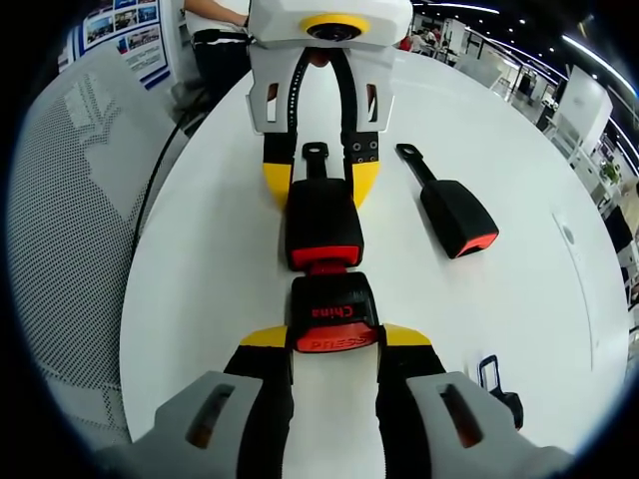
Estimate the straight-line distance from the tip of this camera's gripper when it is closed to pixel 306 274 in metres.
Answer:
0.047

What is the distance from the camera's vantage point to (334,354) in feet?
0.393

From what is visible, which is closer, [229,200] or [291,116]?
[291,116]

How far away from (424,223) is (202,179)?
23.6 cm

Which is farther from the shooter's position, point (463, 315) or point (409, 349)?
point (463, 315)

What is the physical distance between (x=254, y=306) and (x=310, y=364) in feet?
0.178

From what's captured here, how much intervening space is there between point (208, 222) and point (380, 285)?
15.7cm

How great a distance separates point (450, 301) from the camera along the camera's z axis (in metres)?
0.138

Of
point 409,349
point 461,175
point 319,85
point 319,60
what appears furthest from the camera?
point 319,85

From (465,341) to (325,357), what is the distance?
0.106 m

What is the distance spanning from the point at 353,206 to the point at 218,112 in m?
0.337

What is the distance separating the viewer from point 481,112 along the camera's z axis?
1.243 ft

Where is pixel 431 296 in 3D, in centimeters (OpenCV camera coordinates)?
(8.0, 4.4, 14.1)

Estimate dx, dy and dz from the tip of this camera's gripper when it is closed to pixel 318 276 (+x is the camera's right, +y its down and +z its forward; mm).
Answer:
(-8, -38, 4)

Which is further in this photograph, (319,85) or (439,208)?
(319,85)

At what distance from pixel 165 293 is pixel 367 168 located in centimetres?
19.3

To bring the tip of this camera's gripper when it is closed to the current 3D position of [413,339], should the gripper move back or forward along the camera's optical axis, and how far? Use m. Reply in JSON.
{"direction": "back", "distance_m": 0.040}

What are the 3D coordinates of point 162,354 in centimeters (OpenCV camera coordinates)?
(-12.4, 8.8, 10.7)

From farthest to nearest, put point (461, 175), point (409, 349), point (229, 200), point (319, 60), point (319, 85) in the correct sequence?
point (319, 85) → point (461, 175) → point (229, 200) → point (319, 60) → point (409, 349)

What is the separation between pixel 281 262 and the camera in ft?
0.503

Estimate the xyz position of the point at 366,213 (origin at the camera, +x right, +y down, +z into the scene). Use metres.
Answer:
(0.036, -0.022, 0.180)

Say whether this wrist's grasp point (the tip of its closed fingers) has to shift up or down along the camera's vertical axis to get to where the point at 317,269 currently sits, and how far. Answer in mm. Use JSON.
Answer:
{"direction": "up", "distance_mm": 42}

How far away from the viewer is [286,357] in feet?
0.251

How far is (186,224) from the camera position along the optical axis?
0.560 ft

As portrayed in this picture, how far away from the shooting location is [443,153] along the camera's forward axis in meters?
0.240

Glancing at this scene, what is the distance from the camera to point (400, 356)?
74mm

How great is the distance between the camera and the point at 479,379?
0.101 metres
